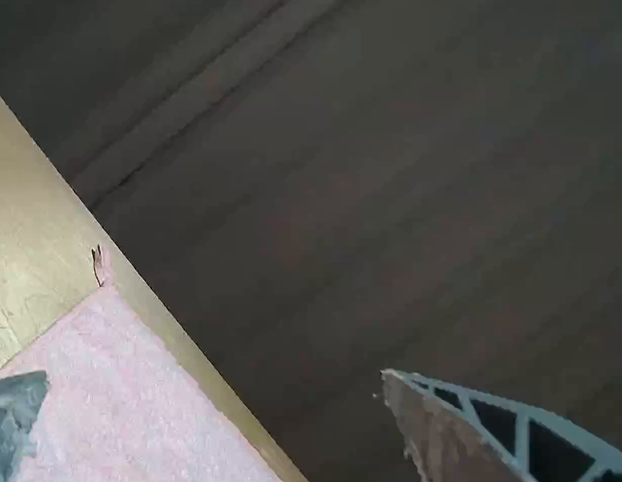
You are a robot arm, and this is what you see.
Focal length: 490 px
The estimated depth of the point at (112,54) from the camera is 37.5 in.
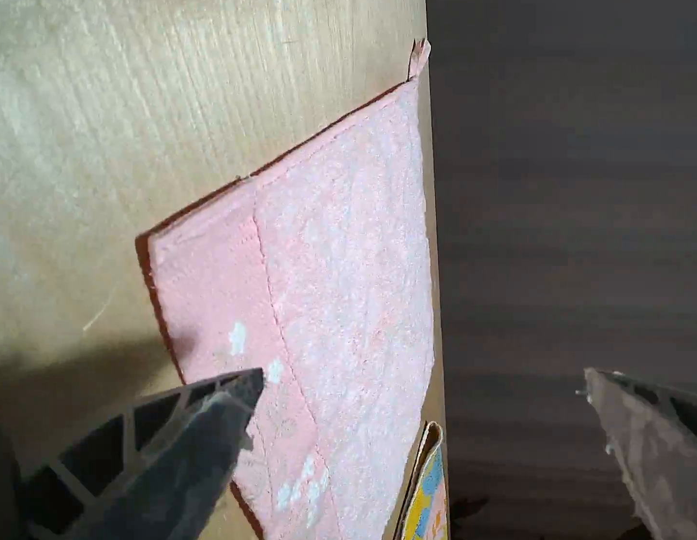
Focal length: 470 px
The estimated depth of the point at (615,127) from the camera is 35.5 in.
